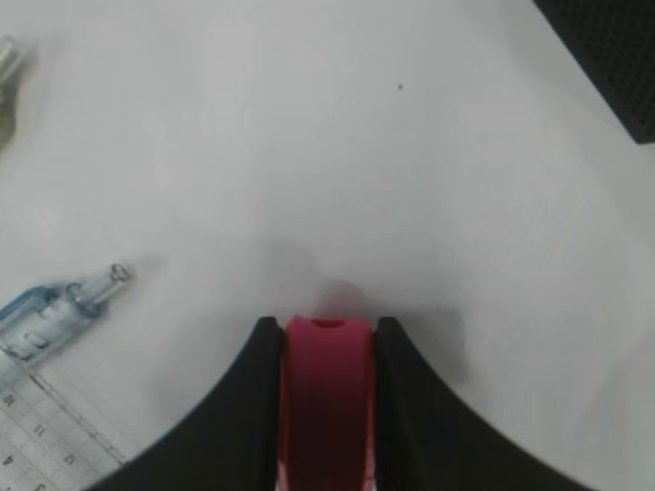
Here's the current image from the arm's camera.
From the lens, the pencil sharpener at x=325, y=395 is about 97 millimetres away.
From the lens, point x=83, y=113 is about 128 millimetres away.
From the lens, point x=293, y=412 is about 97 millimetres away.
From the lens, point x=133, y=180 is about 129 millimetres away.
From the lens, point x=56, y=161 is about 128 millimetres away.
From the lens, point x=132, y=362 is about 132 millimetres away.
